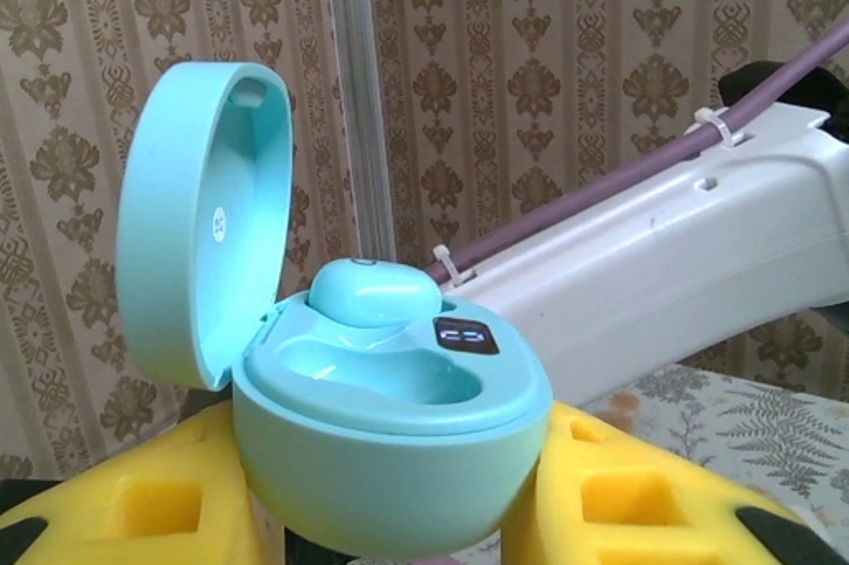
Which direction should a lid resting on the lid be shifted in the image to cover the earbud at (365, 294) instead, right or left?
right
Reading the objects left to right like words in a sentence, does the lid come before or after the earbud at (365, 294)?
before
